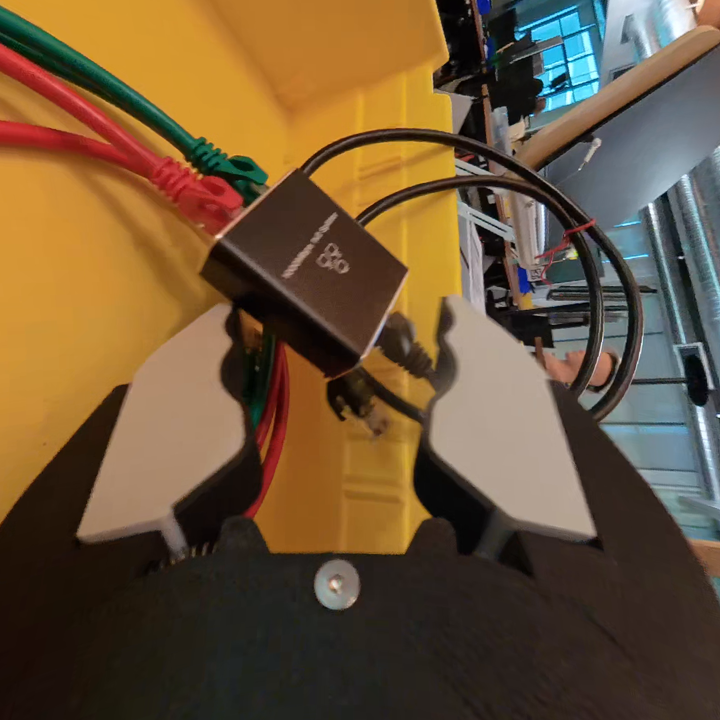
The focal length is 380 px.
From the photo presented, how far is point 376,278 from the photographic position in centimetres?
12.8

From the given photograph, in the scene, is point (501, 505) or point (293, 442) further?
point (293, 442)

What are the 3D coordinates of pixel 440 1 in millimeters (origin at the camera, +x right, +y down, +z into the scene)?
(869, -3896, 3824)

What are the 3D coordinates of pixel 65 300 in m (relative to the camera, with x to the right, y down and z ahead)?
(-0.090, -0.018, 0.111)

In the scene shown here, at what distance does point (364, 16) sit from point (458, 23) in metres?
4.942

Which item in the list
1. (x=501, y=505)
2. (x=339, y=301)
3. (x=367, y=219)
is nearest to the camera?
(x=501, y=505)

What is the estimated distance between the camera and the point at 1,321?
9.7 cm

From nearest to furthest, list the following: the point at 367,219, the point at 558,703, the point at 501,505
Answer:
the point at 558,703 → the point at 501,505 → the point at 367,219

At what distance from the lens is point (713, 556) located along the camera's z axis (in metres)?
2.562

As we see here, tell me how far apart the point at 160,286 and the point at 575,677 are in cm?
15.1

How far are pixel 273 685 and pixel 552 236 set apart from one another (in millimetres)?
683

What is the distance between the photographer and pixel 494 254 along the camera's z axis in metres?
3.616

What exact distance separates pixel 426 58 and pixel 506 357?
0.656ft

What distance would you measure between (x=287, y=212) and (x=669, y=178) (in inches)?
29.54

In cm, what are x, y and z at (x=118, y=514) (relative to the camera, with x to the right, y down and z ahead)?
(-4.0, 2.5, 6.3)

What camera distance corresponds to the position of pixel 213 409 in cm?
8.1

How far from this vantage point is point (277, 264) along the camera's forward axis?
11.0 cm

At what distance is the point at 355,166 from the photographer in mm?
205

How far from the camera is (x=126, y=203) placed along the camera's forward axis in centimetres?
12.9

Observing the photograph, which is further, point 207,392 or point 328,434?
point 328,434

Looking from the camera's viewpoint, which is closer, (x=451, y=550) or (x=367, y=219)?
(x=451, y=550)

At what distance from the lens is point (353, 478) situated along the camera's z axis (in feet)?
0.544

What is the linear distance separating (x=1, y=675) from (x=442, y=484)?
0.214ft
